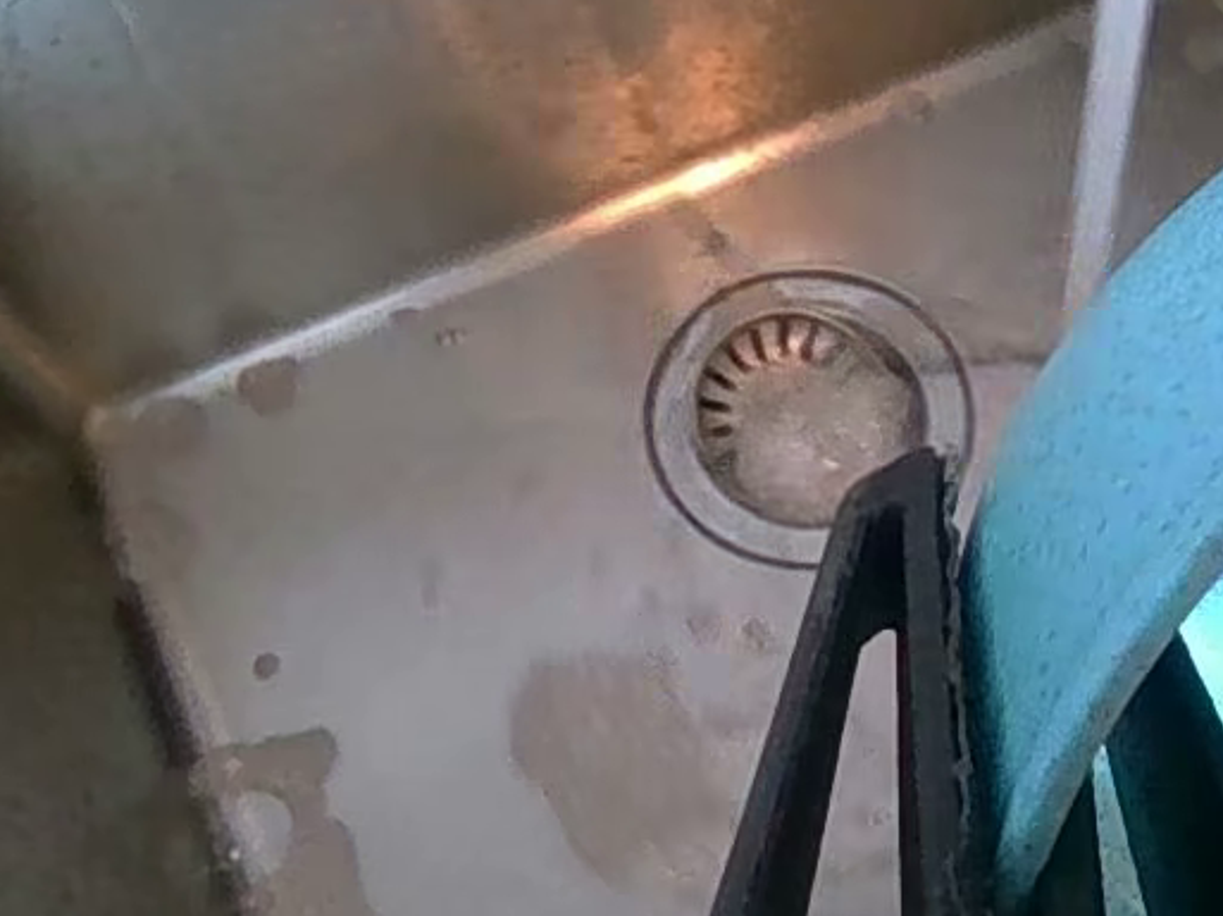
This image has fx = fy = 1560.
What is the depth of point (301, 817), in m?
0.498
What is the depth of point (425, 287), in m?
0.559
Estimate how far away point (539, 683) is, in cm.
51.9
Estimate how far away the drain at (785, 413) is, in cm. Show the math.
True size ≈ 11.6 cm
Edge pixels: (668, 495), (927, 316)
Size in the image = sqrt((927 - 668)^2 + (495 - 316)^2) = 315 px
Depth = focal length * true size / size in the image = 1560 * 11.6 / 315 = 57.4 cm
